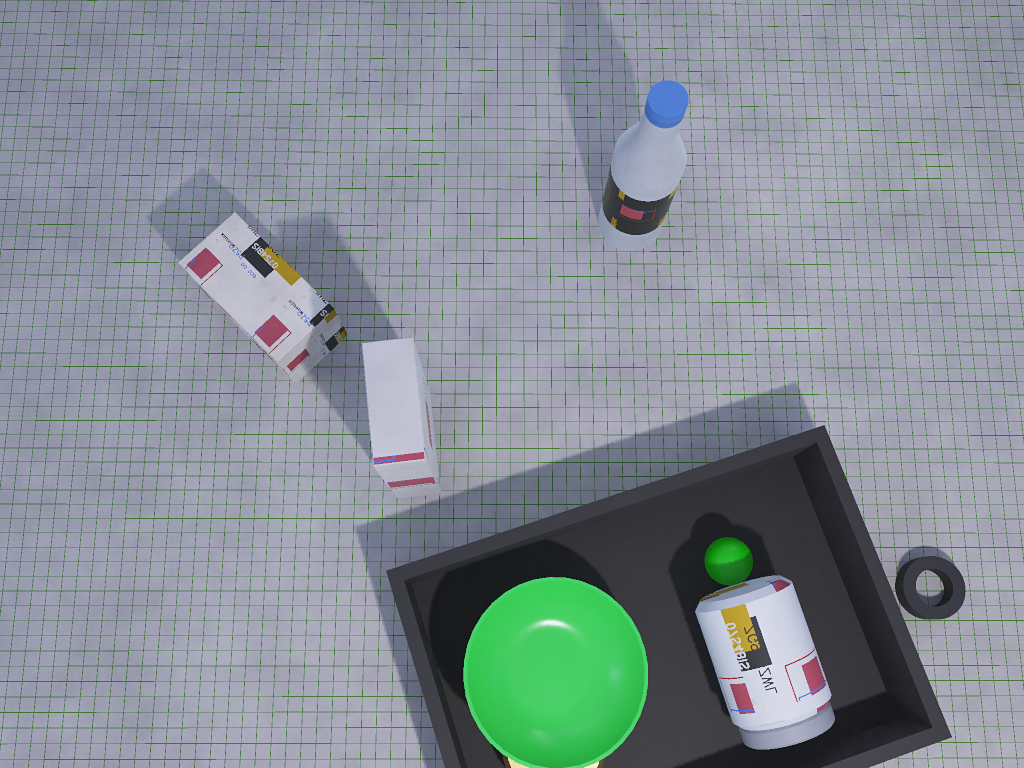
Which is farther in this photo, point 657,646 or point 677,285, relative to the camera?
point 677,285

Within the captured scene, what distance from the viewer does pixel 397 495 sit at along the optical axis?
2.923 feet

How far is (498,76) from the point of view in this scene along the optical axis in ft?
3.31

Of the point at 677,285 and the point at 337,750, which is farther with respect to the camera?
the point at 677,285

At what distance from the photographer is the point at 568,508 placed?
2.991ft

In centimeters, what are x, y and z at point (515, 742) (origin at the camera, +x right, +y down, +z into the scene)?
(0.3, 28.0, 80.3)

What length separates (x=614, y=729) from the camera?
811 mm

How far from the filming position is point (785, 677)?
0.78m

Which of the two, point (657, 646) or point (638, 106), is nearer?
point (657, 646)

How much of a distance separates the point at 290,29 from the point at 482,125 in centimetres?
21.7

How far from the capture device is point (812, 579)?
896 millimetres

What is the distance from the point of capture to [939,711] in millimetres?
802

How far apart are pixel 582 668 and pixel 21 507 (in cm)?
51.0

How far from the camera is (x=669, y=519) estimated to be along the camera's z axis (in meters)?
0.91

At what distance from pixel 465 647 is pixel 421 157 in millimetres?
459

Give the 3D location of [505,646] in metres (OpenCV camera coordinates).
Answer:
(-0.005, 0.213, 0.835)

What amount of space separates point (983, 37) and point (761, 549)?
56.5 cm
